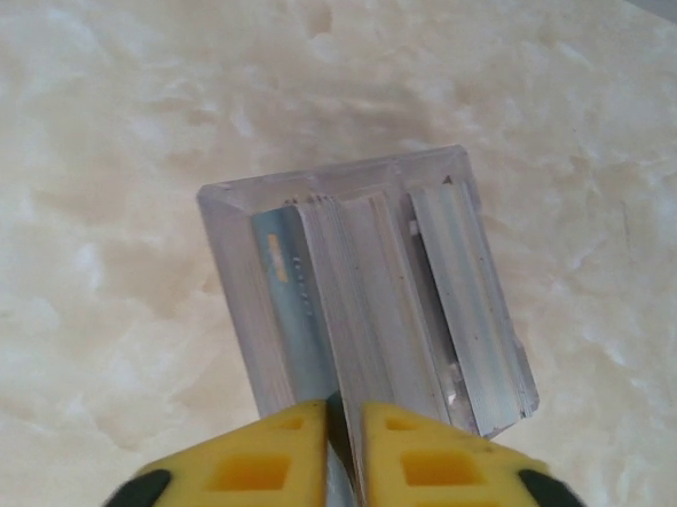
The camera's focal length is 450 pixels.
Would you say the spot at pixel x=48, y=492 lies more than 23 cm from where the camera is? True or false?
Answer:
False
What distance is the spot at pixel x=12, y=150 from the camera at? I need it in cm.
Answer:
16.5 cm
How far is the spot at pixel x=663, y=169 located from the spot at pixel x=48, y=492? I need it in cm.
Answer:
34.2 cm
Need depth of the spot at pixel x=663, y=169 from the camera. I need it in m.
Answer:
0.265 m
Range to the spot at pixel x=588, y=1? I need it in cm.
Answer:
26.2 cm
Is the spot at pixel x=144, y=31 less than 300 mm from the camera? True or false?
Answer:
True
